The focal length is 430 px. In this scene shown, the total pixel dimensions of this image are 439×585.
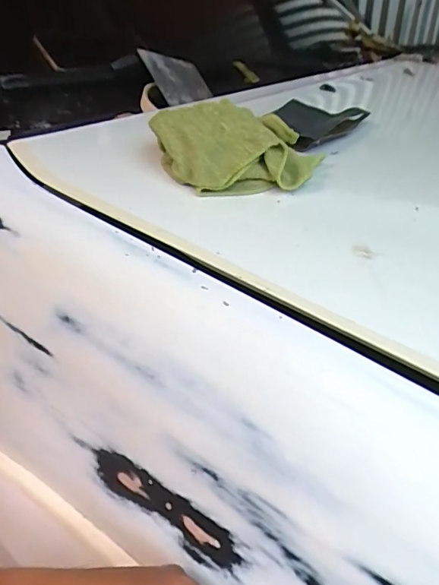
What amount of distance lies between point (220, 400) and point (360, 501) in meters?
0.101

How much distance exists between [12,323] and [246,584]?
284mm

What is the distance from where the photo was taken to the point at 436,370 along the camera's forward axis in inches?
9.96

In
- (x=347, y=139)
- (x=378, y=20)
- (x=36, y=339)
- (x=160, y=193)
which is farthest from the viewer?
(x=378, y=20)

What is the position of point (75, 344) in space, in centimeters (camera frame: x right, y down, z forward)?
(-11.6, 4.2, 34.8)

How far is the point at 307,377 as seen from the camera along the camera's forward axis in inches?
10.50

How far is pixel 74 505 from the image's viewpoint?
1.246ft

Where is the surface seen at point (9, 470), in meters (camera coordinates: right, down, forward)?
(-0.210, 0.178, 0.431)

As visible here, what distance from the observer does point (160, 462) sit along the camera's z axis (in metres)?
0.314

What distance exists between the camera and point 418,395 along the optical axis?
0.247m

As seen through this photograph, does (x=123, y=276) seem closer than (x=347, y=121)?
Yes

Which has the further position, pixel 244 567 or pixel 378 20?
pixel 378 20

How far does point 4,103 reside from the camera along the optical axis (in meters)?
0.529

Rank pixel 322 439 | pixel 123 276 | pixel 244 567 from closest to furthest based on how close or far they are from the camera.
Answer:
1. pixel 322 439
2. pixel 244 567
3. pixel 123 276

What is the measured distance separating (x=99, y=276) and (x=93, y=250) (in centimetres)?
2.6

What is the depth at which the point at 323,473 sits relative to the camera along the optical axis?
0.825 ft

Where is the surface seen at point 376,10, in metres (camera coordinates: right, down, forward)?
(0.659, -1.186, 1.812)

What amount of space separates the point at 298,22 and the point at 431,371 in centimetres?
200.1

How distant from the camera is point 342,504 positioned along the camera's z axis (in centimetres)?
24.5

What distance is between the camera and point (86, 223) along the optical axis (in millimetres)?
368

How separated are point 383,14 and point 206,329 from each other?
202.3cm

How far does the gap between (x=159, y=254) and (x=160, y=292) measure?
3.4cm

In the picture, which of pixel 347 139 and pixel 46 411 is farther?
pixel 347 139
